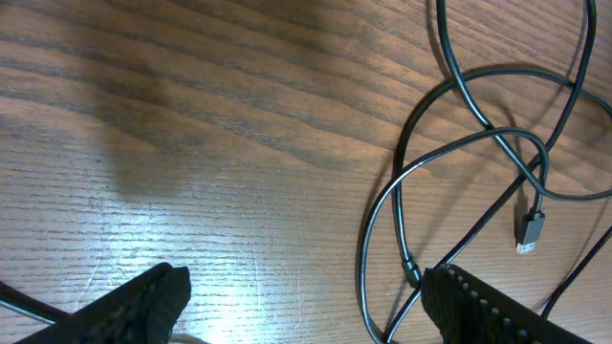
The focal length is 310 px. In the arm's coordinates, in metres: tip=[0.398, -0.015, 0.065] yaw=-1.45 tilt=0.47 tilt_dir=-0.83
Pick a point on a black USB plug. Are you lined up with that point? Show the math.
Black USB plug: at (528, 235)
Where the gripper would land: (252, 211)
Offset right in the image: about 0.219 m
Offset up in the image: about -0.043 m
Image right, in the arm's axes = (cos(yaw), sin(yaw)) = (cos(-1.45), sin(-1.45)) = (0.121, -0.993)
Image up, in the arm's axes = (-sin(yaw), cos(yaw)) = (0.993, 0.121)
Move = offset right * image right + offset up * image up = 0.219 * (0.121, -0.993) + (-0.043) * (0.993, 0.121) = (-0.016, -0.223) m
New position = tip + move = (0.398, -0.015) + (-0.016, -0.223) = (0.382, -0.238) m
Length of the move = sqrt((-0.016)^2 + (-0.223)^2) = 0.224 m
Lined up (within 0.02 m)? 0.224 >= 0.02, so no
